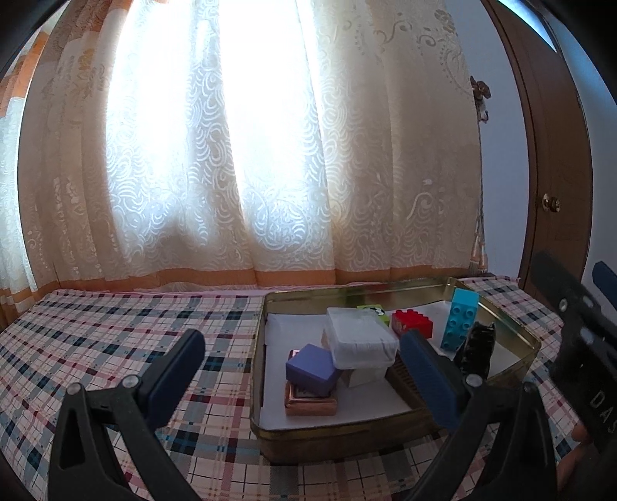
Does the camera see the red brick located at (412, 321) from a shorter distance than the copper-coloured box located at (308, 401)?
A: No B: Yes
A
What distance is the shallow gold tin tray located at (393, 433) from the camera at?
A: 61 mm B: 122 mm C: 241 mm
B
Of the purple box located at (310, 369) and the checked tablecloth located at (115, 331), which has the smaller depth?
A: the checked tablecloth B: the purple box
B
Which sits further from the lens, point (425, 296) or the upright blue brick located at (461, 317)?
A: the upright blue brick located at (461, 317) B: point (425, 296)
B
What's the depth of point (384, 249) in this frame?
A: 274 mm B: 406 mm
B
